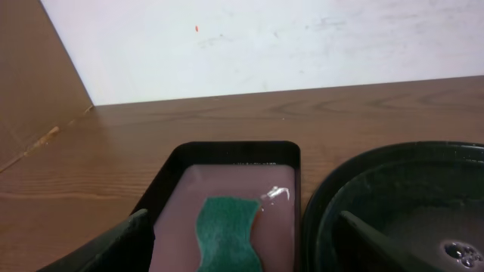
Where does the sponge seen at (227, 231) sit laterally compared with the fingertips? (in centimetres)
=> 1.6 centimeters left
Determine whether the black tray seen at (227, 151) is positioned to the right of the gripper in the frame.
[A] No
[B] Yes
=> A
What depth does the camera see the black tray seen at (227, 151) at?
[A] 37.8 centimeters
[B] 69.3 centimeters
=> A
Forward gap along the tool axis between gripper tips and the sponge seen at (227, 231)?
[A] 11.2 centimeters
[B] 18.0 centimeters
[C] 46.9 centimeters
[D] 29.1 centimeters
=> A
Please report the up or down distance, in the wrist camera image, between the gripper's pointing line and the sponge seen at (227, 231).
[A] 12.6 centimeters up
[B] 12.6 centimeters down
=> B
